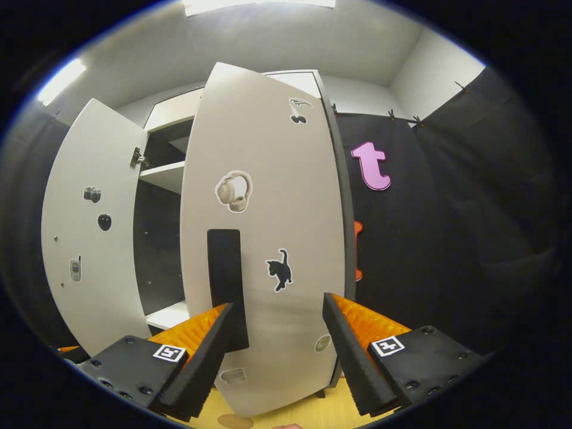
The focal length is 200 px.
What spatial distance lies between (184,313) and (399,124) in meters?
1.45

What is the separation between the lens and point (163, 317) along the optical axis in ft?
1.28

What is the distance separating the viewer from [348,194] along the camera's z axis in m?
0.32

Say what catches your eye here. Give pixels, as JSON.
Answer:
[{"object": "black handle", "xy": [227, 285]}]

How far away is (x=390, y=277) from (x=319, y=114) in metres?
0.79

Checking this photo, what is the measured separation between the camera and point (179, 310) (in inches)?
18.59

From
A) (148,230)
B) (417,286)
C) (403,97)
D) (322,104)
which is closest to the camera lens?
(322,104)

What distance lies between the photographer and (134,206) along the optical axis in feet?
1.30

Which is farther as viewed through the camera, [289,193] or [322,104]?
[322,104]

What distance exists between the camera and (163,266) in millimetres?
501

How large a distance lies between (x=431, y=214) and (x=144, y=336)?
4.084 feet

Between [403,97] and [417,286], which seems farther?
[403,97]

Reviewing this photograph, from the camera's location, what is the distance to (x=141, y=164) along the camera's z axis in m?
0.41

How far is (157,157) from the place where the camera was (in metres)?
0.47

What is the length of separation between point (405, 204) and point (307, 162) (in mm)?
717

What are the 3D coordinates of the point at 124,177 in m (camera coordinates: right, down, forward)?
(-0.405, -0.112, 0.344)

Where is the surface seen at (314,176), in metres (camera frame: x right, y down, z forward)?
(0.045, -0.067, 0.290)

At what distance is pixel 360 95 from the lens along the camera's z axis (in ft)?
4.80
